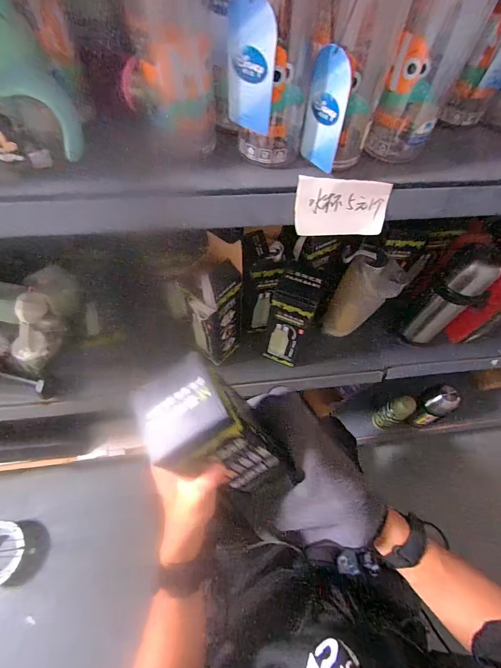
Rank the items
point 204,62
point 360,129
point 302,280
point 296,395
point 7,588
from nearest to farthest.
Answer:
point 204,62 → point 360,129 → point 302,280 → point 296,395 → point 7,588

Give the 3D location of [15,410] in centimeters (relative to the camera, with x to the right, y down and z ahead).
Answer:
(-66.6, 21.7, 90.7)

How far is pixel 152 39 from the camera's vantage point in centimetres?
23.1

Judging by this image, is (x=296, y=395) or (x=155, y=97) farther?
(x=296, y=395)

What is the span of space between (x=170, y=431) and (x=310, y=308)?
328 millimetres

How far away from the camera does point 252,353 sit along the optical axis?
2.417ft

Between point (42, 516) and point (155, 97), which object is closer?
point (155, 97)

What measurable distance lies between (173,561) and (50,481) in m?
1.04

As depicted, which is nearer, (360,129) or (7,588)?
(360,129)

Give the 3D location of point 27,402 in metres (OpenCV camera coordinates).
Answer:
(-0.640, 0.197, 0.919)

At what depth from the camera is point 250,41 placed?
23.6 centimetres

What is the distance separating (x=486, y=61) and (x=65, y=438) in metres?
1.35

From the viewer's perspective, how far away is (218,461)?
30.8 cm

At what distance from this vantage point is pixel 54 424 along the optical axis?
1.11 meters

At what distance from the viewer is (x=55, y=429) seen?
1108 millimetres

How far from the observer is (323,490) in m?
0.33

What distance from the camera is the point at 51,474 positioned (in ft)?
3.73

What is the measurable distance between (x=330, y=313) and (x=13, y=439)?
1.05 m

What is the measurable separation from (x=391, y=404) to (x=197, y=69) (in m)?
1.00

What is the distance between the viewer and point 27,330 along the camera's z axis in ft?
2.10

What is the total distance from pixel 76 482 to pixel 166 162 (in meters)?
1.21

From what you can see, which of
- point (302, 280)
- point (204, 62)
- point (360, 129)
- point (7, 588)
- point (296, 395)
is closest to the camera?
point (204, 62)

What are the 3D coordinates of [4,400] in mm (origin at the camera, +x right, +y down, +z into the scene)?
(-677, 182, 883)
